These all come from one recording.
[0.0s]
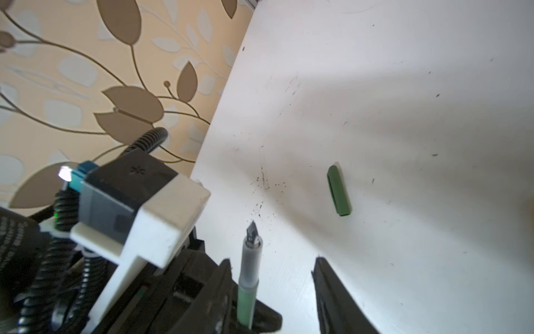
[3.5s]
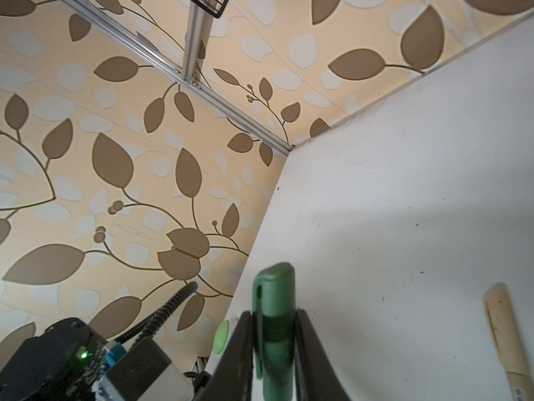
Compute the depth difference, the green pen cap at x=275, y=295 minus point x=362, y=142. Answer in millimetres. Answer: around -388mm
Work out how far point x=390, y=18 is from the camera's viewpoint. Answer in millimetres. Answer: around 366mm
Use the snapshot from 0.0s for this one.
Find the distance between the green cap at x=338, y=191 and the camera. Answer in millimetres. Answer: around 224mm
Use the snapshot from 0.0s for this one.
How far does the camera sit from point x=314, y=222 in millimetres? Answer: around 245mm
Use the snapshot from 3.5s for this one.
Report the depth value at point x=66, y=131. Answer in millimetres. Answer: around 627mm
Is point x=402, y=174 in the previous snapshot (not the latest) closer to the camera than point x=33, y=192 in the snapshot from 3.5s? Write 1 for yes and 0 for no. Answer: 1
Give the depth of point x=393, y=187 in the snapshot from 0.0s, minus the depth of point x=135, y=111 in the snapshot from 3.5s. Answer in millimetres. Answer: -504mm
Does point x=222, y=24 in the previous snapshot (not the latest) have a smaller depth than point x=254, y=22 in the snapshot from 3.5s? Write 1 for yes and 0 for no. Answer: 0
